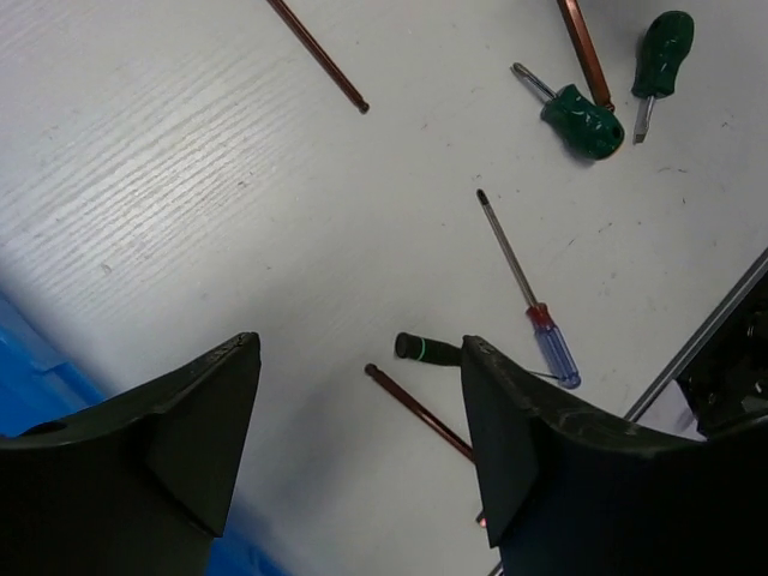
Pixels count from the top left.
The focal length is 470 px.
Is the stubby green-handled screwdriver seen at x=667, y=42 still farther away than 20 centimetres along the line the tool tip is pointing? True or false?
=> True.
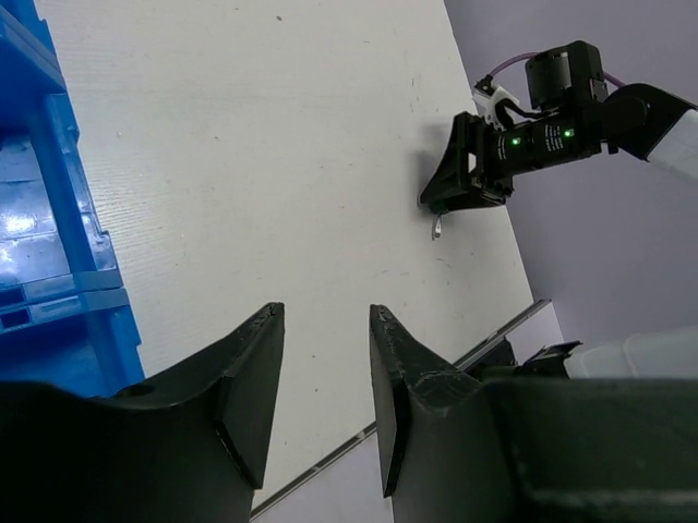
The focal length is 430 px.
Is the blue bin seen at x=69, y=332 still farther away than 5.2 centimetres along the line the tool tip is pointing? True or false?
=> True.
